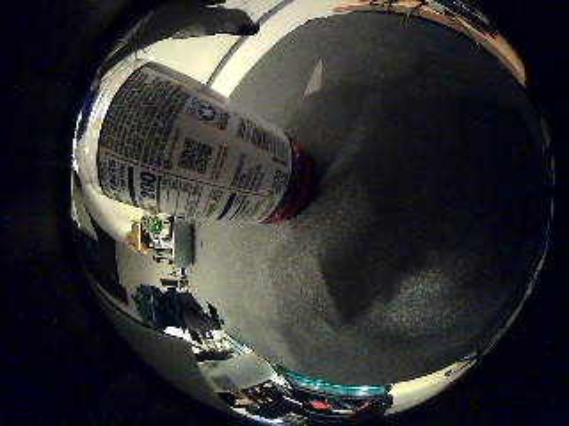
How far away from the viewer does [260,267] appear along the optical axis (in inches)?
3.94

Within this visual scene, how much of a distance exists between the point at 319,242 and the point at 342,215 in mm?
22

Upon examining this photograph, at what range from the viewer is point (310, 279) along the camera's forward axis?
0.235 ft

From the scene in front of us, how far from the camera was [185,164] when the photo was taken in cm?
3.3

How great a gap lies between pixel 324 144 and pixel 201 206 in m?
0.081

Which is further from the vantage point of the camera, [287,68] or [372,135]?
[287,68]

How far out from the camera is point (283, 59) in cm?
23.4

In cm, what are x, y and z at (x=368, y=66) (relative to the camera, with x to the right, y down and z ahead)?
(5.1, -9.7, 8.7)

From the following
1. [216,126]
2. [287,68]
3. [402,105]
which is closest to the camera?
[216,126]

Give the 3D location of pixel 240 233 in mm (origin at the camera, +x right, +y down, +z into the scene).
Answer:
(-75, 59, 132)

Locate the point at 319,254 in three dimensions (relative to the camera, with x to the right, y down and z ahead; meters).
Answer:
(0.006, 0.045, 0.073)

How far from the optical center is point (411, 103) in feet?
0.199

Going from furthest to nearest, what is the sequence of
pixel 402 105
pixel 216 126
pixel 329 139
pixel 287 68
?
pixel 287 68, pixel 329 139, pixel 402 105, pixel 216 126

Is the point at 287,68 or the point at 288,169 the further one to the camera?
the point at 287,68

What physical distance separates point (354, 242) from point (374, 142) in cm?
5.6

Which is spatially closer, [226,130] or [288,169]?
[226,130]

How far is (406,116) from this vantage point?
6.2 cm

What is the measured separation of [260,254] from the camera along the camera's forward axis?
104mm

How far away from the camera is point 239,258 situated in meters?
0.124

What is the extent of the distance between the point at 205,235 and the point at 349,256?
304 millimetres

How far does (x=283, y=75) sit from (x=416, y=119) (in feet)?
0.724

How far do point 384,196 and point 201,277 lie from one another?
15.71 inches

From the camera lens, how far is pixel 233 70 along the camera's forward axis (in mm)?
516
